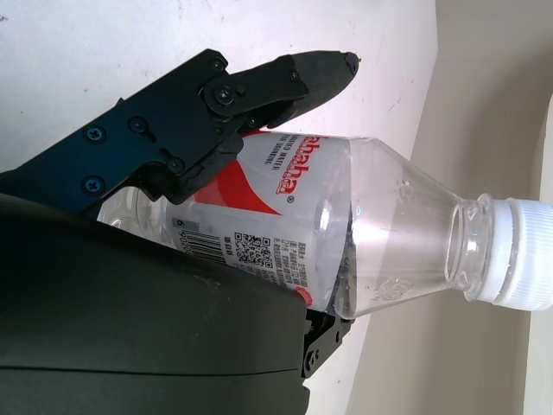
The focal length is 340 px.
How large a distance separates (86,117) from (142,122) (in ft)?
0.322

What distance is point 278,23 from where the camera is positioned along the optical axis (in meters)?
0.269

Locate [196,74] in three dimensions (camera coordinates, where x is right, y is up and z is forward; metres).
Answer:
(-0.021, 0.033, 0.083)

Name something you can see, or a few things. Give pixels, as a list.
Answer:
- cap (525,255)

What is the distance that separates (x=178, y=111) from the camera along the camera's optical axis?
7.9 cm

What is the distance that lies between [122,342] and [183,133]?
1.81 inches

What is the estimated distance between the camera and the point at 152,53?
0.576 ft

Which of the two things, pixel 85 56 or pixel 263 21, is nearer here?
pixel 85 56

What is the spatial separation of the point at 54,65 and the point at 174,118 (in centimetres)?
9.8

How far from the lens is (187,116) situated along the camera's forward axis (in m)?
0.080

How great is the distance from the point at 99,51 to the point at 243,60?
10.8 cm

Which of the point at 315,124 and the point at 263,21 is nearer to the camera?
the point at 263,21

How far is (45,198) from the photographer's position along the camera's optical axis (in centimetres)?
6.4

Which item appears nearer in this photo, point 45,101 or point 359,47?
point 45,101

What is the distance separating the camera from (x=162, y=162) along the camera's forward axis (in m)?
0.076

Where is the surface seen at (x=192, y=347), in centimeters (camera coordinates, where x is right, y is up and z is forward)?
(-1.8, -2.7, 6.6)

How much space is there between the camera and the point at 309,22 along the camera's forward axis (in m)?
0.308

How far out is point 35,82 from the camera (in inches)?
5.21
